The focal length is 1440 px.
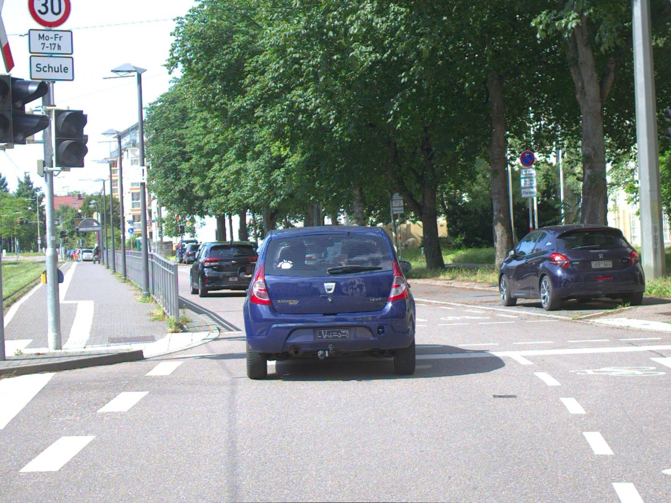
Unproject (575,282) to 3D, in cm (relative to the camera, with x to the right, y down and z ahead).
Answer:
(401, 52, 2405)

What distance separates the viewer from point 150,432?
10.7 metres

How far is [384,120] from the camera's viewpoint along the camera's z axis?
4709cm

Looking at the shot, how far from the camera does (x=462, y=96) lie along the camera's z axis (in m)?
41.1

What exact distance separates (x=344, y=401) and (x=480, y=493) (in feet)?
13.9

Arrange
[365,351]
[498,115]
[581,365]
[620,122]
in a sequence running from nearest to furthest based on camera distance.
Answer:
[365,351] → [581,365] → [620,122] → [498,115]

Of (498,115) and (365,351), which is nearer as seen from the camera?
(365,351)

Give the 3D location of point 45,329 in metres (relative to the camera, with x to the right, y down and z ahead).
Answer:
(-4.51, 1.20, 22.32)

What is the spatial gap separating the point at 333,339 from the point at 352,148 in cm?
3479

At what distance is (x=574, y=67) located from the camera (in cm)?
3983

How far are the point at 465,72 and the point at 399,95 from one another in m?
4.82

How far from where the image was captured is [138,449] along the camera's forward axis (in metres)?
10.1

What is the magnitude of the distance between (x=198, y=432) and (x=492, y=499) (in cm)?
323

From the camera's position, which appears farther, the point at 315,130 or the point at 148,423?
the point at 315,130

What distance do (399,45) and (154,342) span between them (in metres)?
18.9

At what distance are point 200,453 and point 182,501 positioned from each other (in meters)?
1.64

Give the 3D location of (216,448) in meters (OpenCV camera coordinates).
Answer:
(-0.83, 1.36, 9.99)

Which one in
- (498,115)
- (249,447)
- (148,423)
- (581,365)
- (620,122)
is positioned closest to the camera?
(249,447)

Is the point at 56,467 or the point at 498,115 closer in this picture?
the point at 56,467

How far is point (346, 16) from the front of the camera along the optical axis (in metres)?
32.0

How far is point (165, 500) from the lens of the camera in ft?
26.8

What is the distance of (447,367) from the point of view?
1518cm

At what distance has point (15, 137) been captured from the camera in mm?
15635
